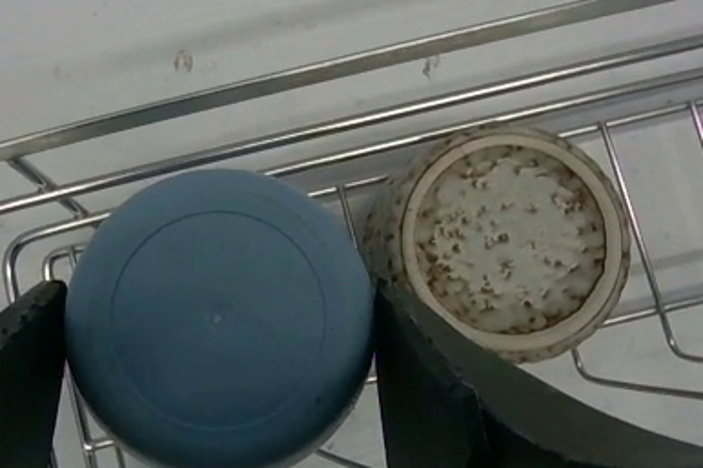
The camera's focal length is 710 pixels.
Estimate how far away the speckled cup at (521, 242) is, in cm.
18.7
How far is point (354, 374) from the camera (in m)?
0.125
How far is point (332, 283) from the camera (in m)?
0.123
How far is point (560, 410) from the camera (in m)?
0.080
